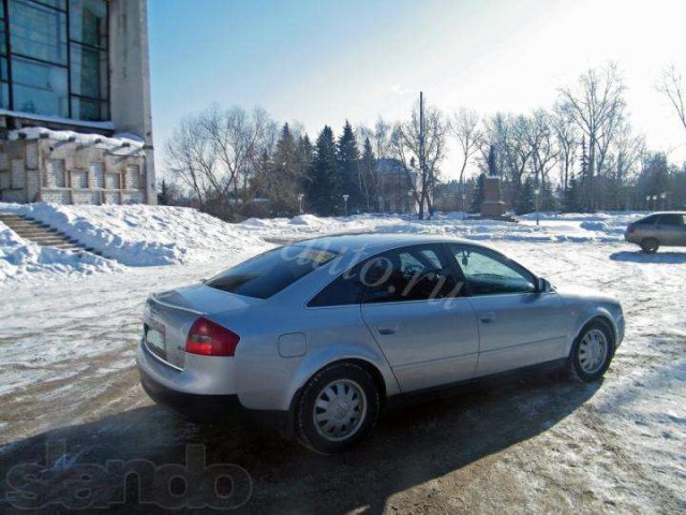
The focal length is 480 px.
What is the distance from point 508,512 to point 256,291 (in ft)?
7.14

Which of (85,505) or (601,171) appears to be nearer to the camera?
(85,505)

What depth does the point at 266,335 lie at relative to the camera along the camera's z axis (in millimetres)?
3180

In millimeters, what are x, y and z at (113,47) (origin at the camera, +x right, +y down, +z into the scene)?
(-12781, -11649, 26891)

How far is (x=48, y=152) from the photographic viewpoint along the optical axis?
2080 cm

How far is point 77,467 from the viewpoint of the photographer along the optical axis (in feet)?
10.8

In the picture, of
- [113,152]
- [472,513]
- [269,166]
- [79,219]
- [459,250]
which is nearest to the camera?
[472,513]

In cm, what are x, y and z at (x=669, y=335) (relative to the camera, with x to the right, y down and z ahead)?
(437, 104, 648)

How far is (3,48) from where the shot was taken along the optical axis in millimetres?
23344

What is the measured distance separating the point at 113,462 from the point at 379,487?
1846 mm

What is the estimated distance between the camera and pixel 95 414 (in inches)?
164

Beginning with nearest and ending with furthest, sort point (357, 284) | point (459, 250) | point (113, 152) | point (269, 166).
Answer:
point (357, 284)
point (459, 250)
point (113, 152)
point (269, 166)

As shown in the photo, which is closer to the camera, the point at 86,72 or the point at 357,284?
the point at 357,284

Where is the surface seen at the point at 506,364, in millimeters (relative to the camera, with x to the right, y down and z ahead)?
(1422, 928, 4207)

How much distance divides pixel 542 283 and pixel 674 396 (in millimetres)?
1532

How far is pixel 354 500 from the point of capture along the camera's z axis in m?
2.91

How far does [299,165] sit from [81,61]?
38.5m

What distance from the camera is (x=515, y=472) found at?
3.20 meters

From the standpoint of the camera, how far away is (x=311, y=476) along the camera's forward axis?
10.4ft

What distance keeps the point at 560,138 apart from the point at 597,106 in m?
9.51

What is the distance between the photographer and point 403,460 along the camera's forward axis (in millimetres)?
3369

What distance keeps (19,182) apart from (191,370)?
2181 centimetres

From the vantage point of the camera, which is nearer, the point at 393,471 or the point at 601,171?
the point at 393,471
